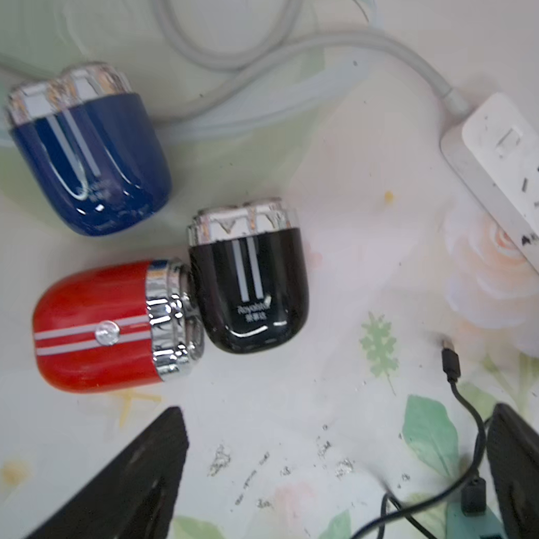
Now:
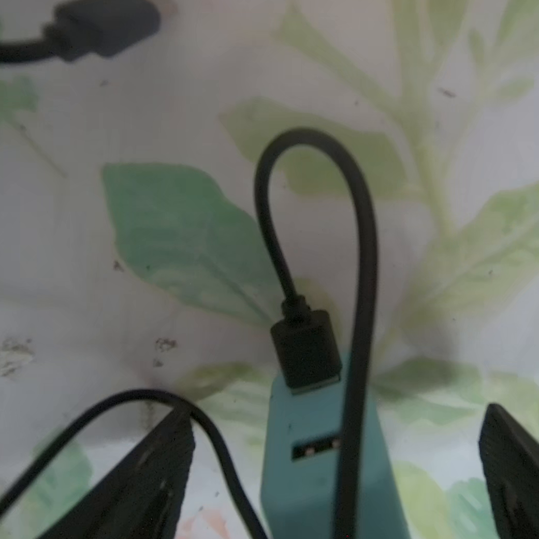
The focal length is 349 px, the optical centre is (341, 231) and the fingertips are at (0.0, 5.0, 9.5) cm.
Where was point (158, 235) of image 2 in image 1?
[419, 426]
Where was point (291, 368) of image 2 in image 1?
[466, 504]
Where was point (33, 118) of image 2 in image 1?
[393, 372]
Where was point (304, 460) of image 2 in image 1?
out of view
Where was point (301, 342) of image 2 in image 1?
[474, 493]
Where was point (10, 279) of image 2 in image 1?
[359, 431]
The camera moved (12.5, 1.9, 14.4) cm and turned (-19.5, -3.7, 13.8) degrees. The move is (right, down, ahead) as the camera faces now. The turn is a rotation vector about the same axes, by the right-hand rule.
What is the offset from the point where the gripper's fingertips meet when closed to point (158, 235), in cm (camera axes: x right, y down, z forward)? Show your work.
In image 1: (419, 426)
Lens distortion: small
With the camera's turn undone = (419, 426) rotated by (19.5, 3.7, -13.8) degrees = (460, 270)
Disparity in x = 460 - 158 = 302 px
Pixels from centre = 460 - 341 = 119 px
Depth = (focal length * move right - pixels from centre * move ahead) / disparity = (349 * 12.5 - 119 * 14.4) / 302 = (4362.5 - 1713.6) / 302 = 2648.9 / 302 = 8.8 cm
Right of the camera = (x - centre x) * depth / focal length = (158 - 341) * 8.8 / 349 = -4.6 cm
Down from the camera = (y - centre y) * depth / focal length = (235 - 231) * 8.8 / 349 = 0.1 cm
From the fingertips = (right, down, depth) - fingertips = (-4.6, 0.1, 8.8) - (0.0, 5.0, 9.5) = (-4.6, -4.9, -0.7) cm
Would closing now pinch that exact spot? no
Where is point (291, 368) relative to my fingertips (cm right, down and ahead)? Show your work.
In image 1: (466, 504)
Lens distortion: small
With the camera's turn undone = (466, 504) rotated by (19.5, 3.7, -13.8) degrees = (510, 321)
Disparity in x = 510 - 291 = 219 px
Pixels from centre = 510 - 341 = 169 px
Depth = (focal length * move right - pixels from centre * move ahead) / disparity = (349 * 12.5 - 169 * 14.4) / 219 = (4362.5 - 2433.6) / 219 = 1928.9 / 219 = 8.8 cm
Right of the camera ≈ -1.2 cm
Down from the camera ≈ 3.2 cm
From the fingertips = (right, down, depth) - fingertips = (-1.2, 3.2, 8.8) - (0.0, 5.0, 9.5) = (-1.2, -1.8, -0.7) cm
Would closing now pinch that exact spot? no
